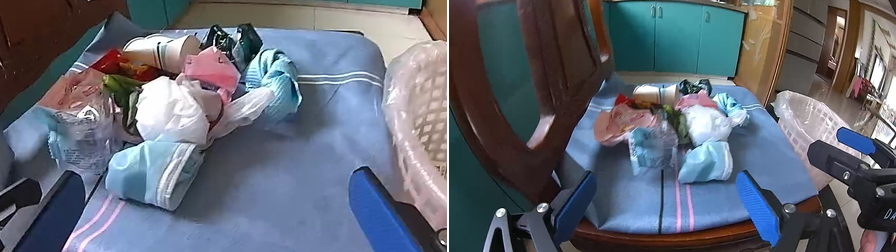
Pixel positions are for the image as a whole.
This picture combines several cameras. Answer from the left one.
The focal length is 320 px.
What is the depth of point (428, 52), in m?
0.300
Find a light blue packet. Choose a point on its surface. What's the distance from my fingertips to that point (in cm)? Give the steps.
Where the fingertips would meet: pixel (222, 169), depth ≈ 12.9 cm
Light blue packet: pixel (153, 168), depth ≈ 23.6 cm
Ahead = object depth − fingertip depth = 23.6 − 12.9 = 10.7 cm
Right of the fingertips ≈ -5.2 cm
Down from the fingertips ≈ 3.0 cm
Straight-line distance = √(ahead² + right² + down²) = √(10.7² + (-5.2)² + 3.0²) = 12.3 cm
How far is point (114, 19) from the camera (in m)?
0.496
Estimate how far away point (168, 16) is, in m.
1.487
